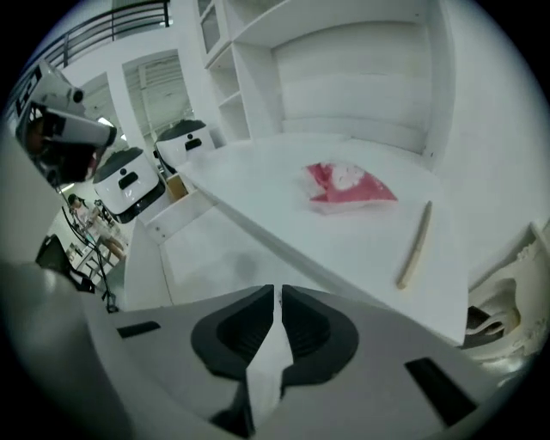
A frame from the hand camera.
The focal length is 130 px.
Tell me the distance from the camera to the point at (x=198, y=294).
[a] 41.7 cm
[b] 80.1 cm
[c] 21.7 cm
c
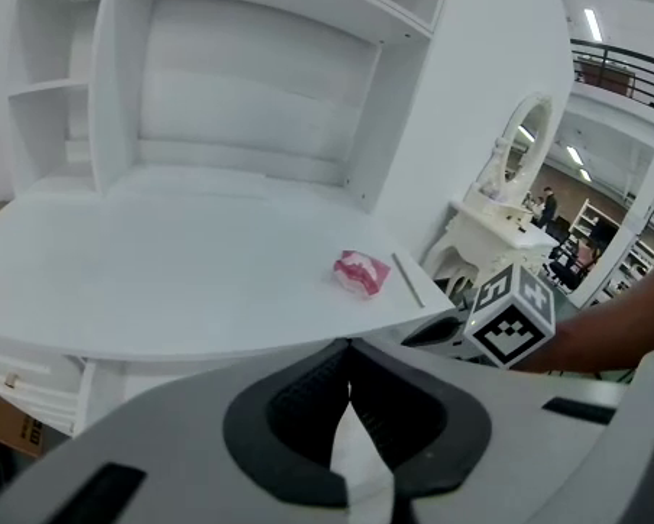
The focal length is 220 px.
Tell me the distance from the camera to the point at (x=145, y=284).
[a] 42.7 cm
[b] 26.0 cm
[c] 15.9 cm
b
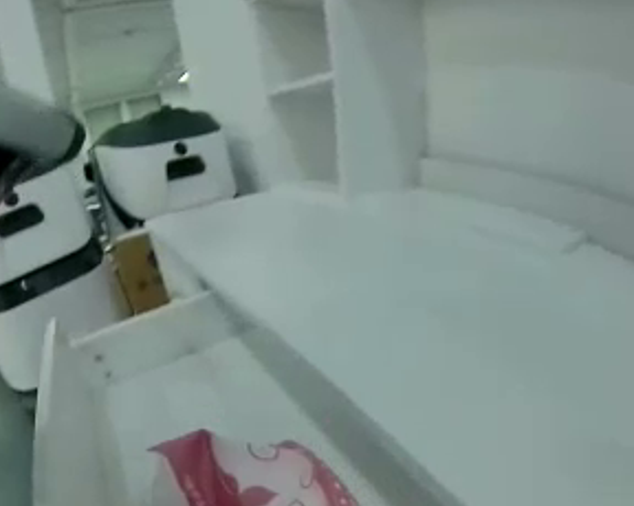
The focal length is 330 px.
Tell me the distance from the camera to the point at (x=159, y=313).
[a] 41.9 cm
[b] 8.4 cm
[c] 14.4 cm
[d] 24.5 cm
a
